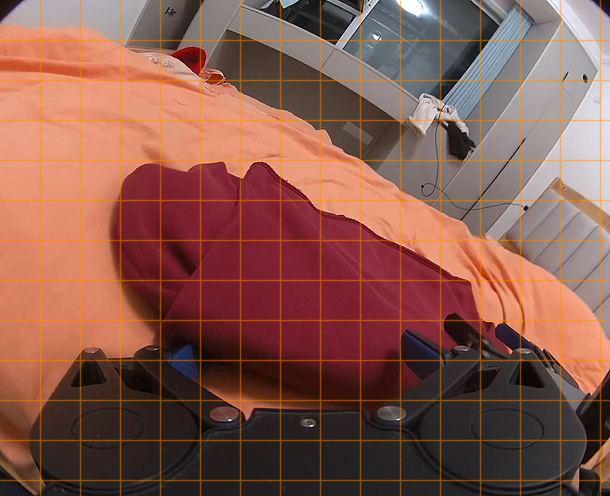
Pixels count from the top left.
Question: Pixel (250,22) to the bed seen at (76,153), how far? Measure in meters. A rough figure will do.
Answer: 1.8 m.

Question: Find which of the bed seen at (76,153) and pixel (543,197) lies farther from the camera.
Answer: Pixel (543,197).

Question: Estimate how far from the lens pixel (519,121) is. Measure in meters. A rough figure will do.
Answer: 1.5 m.

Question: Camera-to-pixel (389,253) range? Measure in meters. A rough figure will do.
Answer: 0.4 m.

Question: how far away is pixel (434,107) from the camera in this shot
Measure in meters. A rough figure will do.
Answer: 1.5 m.

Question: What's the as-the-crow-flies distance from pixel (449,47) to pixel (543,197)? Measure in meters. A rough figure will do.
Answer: 1.7 m.

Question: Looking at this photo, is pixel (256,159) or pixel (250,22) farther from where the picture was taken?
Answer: Pixel (250,22).

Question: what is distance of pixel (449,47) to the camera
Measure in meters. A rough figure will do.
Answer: 1.9 m.

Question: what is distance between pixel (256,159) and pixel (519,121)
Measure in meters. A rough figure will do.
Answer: 2.1 m.

